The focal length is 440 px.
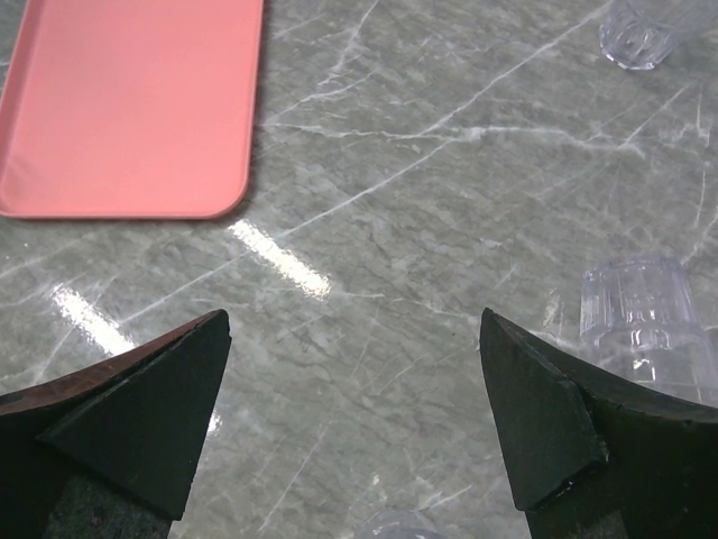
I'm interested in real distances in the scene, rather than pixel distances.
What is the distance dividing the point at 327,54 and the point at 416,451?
354mm

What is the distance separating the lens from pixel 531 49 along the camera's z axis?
41.6 centimetres

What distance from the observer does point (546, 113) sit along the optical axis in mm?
397

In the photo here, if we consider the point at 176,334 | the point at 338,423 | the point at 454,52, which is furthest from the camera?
the point at 454,52

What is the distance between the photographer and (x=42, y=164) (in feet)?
1.232

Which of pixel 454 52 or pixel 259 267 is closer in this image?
pixel 259 267

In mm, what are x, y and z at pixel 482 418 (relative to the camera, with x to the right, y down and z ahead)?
(85, 111, 324)

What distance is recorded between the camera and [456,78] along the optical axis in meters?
0.406

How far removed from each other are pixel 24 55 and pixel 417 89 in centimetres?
36.4

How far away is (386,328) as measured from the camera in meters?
0.342

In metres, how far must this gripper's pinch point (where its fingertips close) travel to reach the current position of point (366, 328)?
0.195

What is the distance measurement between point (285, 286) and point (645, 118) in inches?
13.96

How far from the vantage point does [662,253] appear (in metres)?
0.362

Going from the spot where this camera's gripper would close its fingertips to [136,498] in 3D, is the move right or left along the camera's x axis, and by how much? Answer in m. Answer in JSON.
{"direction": "left", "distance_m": 0.043}

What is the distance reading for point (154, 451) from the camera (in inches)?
3.89

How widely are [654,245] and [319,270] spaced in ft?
0.912

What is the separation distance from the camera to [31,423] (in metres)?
0.064

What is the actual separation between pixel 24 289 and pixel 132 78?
0.206 meters

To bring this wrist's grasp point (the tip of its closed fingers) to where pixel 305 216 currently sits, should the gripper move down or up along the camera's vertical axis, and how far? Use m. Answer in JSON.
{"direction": "up", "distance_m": 0.061}

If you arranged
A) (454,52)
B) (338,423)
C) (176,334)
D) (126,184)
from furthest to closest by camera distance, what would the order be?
(454,52) → (126,184) → (338,423) → (176,334)

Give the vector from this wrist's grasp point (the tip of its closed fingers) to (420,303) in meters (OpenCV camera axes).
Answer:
(0.047, 0.010, 0.198)

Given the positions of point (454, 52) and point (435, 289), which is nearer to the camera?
point (435, 289)

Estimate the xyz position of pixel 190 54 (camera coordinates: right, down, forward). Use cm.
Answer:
(-16.5, -19.8, 40.8)

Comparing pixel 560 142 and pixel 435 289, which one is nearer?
pixel 435 289

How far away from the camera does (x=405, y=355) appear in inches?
13.25

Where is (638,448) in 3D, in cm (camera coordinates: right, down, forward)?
(3.8, 2.5, 6.1)

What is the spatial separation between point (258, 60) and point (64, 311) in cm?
26.9
